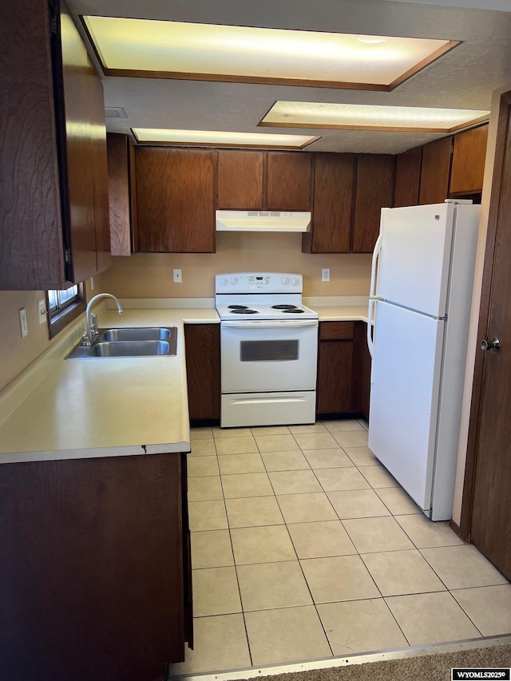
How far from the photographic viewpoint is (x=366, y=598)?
211cm

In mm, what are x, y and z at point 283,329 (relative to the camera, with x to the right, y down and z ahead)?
(212, -86, 3818)

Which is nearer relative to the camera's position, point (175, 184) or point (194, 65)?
point (194, 65)

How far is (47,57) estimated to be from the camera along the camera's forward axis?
1.30 metres

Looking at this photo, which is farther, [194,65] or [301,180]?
[301,180]

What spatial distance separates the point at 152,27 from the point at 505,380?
2.00 metres

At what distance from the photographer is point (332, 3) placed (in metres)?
1.39

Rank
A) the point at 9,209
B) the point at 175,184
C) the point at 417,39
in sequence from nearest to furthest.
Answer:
the point at 9,209, the point at 417,39, the point at 175,184

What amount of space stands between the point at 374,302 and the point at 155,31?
2014mm

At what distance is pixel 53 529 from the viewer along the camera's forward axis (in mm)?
1513

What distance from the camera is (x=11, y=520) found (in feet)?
4.86

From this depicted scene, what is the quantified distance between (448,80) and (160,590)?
2.25 m

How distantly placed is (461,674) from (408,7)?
2159mm

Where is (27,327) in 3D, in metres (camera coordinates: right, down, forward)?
(-0.97, -0.05, 2.11)

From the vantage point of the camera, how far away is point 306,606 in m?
2.06

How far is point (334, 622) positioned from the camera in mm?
1973

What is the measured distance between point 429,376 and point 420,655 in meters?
1.26

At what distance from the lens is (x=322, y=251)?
13.4 feet

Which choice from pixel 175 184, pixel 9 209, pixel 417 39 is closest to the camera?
pixel 9 209

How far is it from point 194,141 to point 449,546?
3141 millimetres

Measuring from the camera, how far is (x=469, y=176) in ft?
9.76

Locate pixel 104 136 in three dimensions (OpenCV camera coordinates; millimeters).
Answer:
(-660, -893, 2180)

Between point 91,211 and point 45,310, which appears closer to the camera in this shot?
point 91,211
